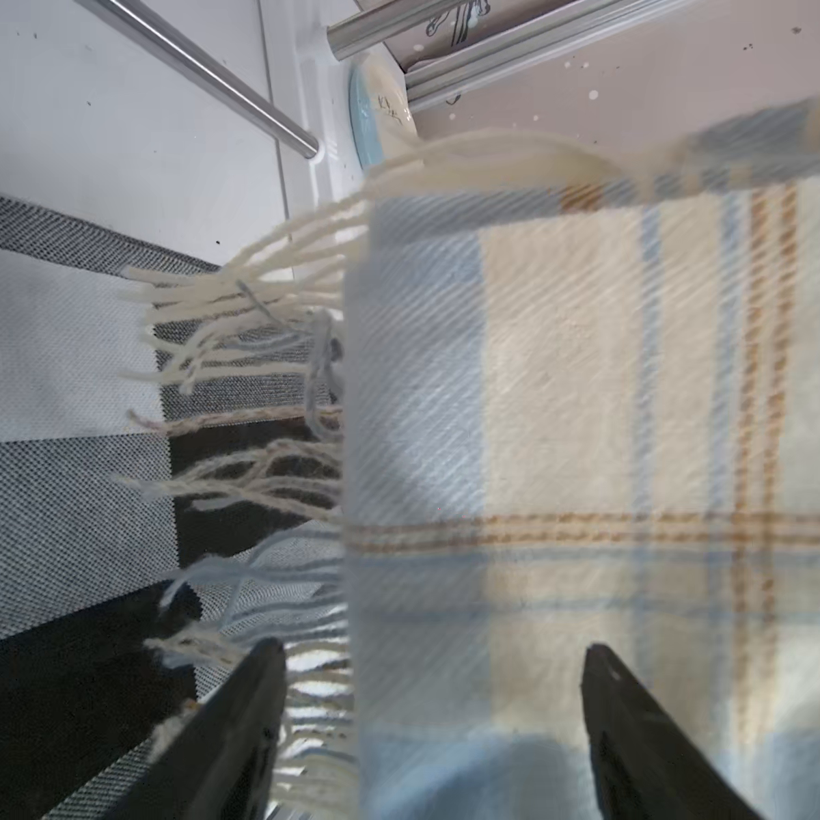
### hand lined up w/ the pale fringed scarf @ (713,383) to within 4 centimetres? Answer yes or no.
no

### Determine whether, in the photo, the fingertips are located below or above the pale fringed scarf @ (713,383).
below

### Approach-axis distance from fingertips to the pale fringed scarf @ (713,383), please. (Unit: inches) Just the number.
1.0

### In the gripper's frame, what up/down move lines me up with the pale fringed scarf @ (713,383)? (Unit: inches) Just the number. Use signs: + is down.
-1.9

